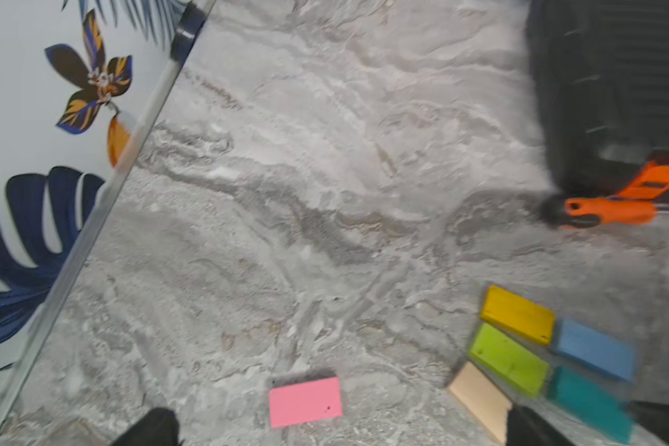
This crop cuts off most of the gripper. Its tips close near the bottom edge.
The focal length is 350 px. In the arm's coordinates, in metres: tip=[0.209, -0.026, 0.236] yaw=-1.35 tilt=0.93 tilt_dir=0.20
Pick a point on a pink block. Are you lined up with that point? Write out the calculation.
Pink block: at (306, 401)
Going straight down, the gripper lands at: (337, 418)
Error right in the picture ≈ -0.027 m
Error up in the picture ≈ 0.012 m
Picture right, in the arm's axes = (cos(yaw), sin(yaw)) = (cos(-1.35), sin(-1.35)) = (0.219, -0.976)
Picture up, in the arm's axes = (-sin(yaw), cos(yaw)) = (0.976, 0.219)
Move = error right × picture right + error up × picture up = -0.027 × (0.219, -0.976) + 0.012 × (0.976, 0.219) = (0.006, 0.029) m
Goal = tip + move = (0.209, -0.026) + (0.006, 0.029) = (0.215, 0.003) m
Length of the move = √(0.006² + 0.029²) = 0.030 m
Lined up (within 0.02 m)? 0.030 ≥ 0.02, so no
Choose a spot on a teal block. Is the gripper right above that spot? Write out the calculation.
Teal block: at (589, 404)
Going straight down, the gripper lands at: (337, 418)
Error right in the picture ≈ 0.214 m
Error up in the picture ≈ 0.007 m
Picture right, in the arm's axes = (cos(yaw), sin(yaw)) = (cos(-1.35), sin(-1.35)) = (0.219, -0.976)
Picture up, in the arm's axes = (-sin(yaw), cos(yaw)) = (0.976, 0.219)
Move = error right × picture right + error up × picture up = 0.214 × (0.219, -0.976) + 0.007 × (0.976, 0.219) = (0.054, -0.207) m
Goal = tip + move = (0.209, -0.026) + (0.054, -0.207) = (0.263, -0.233) m
Length of the move = √(0.054² + (-0.207)²) = 0.214 m
Lined up (within 0.02 m)? 0.214 ≥ 0.02, so no
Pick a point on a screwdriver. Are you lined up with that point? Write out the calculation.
Screwdriver: at (605, 210)
Going straight down, the gripper lands at: (337, 418)
Error right in the picture ≈ 0.273 m
Error up in the picture ≈ 0.174 m
Picture right, in the arm's axes = (cos(yaw), sin(yaw)) = (cos(-1.35), sin(-1.35)) = (0.219, -0.976)
Picture up, in the arm's axes = (-sin(yaw), cos(yaw)) = (0.976, 0.219)
Move = error right × picture right + error up × picture up = 0.273 × (0.219, -0.976) + 0.174 × (0.976, 0.219) = (0.230, -0.228) m
Goal = tip + move = (0.209, -0.026) + (0.230, -0.228) = (0.439, -0.254) m
Length of the move = √(0.230² + (-0.228)²) = 0.324 m
Lined up (within 0.02 m)? 0.324 ≥ 0.02, so no
